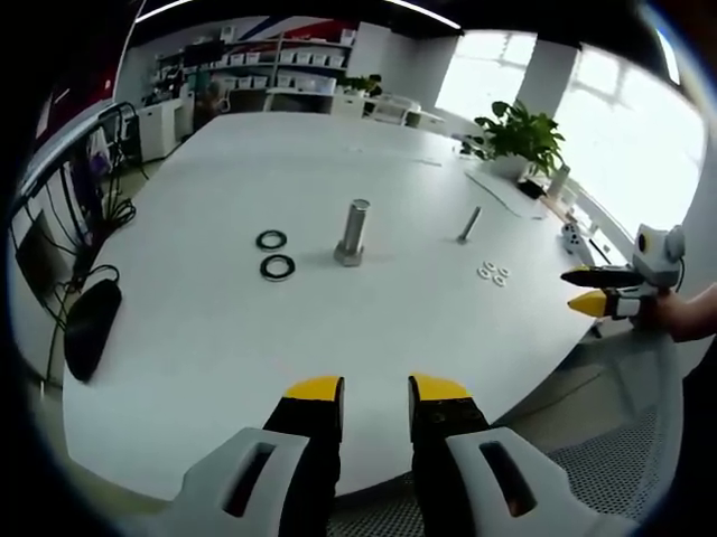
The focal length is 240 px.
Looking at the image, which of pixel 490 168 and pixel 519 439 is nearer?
pixel 519 439

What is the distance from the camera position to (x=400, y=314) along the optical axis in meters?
0.221

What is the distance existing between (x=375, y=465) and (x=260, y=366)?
110 mm

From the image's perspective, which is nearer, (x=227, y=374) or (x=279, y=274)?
(x=227, y=374)

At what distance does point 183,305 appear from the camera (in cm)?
16.3

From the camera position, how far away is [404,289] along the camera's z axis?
24.6 centimetres

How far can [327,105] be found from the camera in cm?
249.0

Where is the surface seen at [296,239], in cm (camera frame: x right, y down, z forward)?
(-8.6, -3.7, 25.9)

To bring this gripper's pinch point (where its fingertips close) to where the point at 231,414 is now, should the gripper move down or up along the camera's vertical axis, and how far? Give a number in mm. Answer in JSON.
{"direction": "down", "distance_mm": 48}

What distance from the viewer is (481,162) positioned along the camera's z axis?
0.870 metres

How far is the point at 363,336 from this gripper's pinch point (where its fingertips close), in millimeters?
72

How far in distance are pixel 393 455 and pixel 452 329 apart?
134mm

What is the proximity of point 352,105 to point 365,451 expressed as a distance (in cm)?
307.8

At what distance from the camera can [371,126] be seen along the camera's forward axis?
2.728 feet

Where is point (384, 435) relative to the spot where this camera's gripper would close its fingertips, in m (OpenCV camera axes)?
(0.012, 0.065, 0.015)

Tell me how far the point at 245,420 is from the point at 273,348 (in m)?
0.062

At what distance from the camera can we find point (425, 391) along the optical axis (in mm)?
86

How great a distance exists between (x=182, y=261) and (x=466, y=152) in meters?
0.912

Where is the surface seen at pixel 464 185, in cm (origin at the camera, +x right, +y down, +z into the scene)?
(24.1, -22.8, 55.8)

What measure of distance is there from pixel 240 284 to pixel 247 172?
0.856ft

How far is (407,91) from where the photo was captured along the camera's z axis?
3.571 meters

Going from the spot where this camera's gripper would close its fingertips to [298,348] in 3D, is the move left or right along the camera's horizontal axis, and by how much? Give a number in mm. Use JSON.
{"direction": "left", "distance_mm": 55}

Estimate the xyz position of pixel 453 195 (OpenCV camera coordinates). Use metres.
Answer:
(0.177, -0.168, 0.478)

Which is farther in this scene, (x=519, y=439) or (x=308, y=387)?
(x=308, y=387)

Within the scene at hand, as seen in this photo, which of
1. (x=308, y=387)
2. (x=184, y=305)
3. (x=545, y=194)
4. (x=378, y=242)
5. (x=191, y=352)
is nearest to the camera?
(x=308, y=387)

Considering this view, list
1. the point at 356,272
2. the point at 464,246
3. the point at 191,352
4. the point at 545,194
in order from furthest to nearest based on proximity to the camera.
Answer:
the point at 545,194 → the point at 464,246 → the point at 356,272 → the point at 191,352

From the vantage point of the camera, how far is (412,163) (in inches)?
22.23
